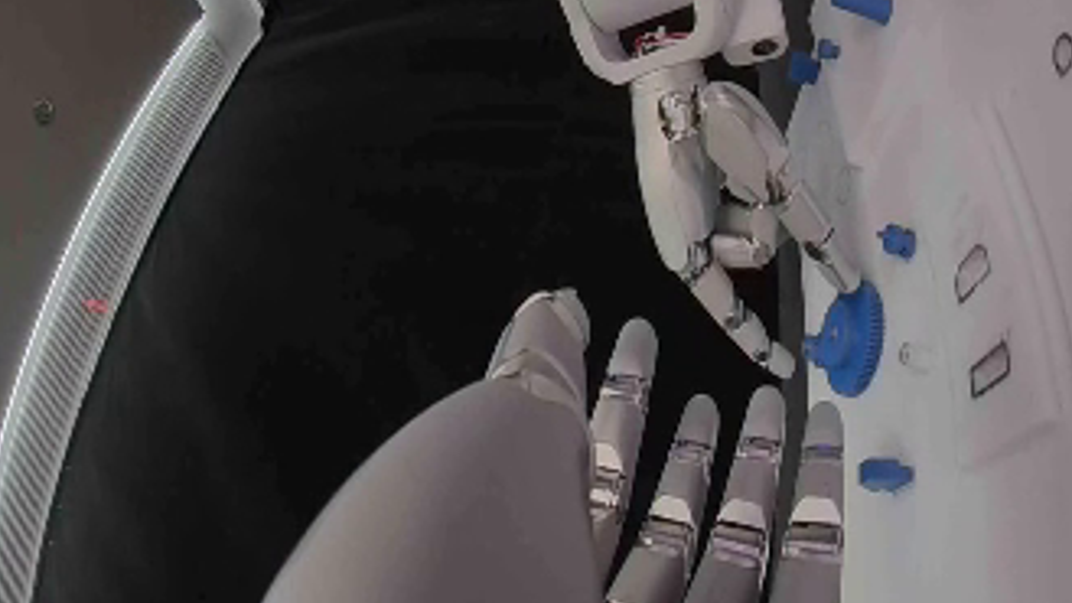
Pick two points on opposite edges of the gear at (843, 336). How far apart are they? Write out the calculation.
Real size ≈ 5.2 cm
Opposite edges: (843, 294), (843, 396)
Size in pixels = 396 - 294 = 102 px
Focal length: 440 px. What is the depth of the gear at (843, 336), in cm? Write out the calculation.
Distance = focal length × real size / size in pixels = 440 × 5.2 / 102 = 22.4 cm
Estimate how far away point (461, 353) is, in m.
0.675
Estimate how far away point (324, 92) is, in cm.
101.1
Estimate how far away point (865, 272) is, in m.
0.234
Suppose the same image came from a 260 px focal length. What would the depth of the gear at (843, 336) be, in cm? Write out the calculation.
Distance = focal length × real size / size in pixels = 260 × 5.2 / 102 = 13.3 cm
